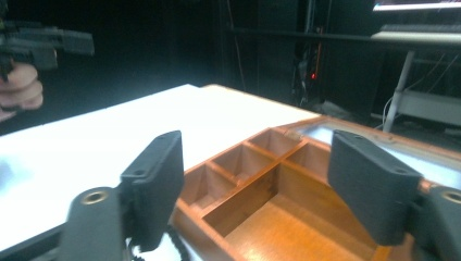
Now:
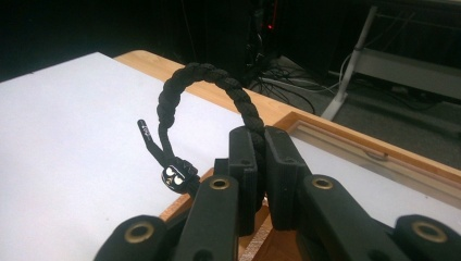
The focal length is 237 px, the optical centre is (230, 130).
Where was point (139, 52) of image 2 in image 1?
[214, 84]
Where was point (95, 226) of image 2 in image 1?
[203, 158]
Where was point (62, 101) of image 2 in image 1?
[171, 108]
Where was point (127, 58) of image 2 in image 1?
[205, 89]
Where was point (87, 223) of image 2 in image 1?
[199, 157]
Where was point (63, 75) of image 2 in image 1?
[168, 96]
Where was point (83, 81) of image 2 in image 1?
[181, 99]
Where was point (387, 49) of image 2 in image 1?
[433, 92]
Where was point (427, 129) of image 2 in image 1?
out of view
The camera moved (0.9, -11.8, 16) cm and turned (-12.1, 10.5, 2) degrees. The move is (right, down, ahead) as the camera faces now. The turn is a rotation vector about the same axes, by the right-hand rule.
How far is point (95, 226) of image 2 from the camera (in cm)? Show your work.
Match in image 1: (203, 158)
Lens distortion: small
Without the rotation = (203, 158) rotated by (12.1, -10.5, -2) degrees = (158, 109)
Shift in y = 109 - 226 = -117 px
Pixels from centre = 109 - 130 = -21 px
Depth = (focal length × move down - pixels from centre × move ahead) / shift = (237 × (-11.8) - (-21) × 16) / (-117) = (-2796.6 - (-336)) / (-117) = -2460.6 / (-117) = 21.0 cm
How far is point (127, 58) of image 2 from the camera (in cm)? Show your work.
Match in image 1: (205, 89)
Lens distortion: small
Without the rotation = (205, 89) rotated by (12.1, -10.5, -2) degrees = (154, 34)
Shift in x = 154 - 127 = 27 px
Pixels from centre = 154 - 230 = -76 px
Depth = (focal length × move right - pixels from centre × move ahead) / shift = (237 × 0.9 - (-76) × 16) / 27 = (213.3 - (-1216)) / 27 = 1429.3 / 27 = 52.9 cm
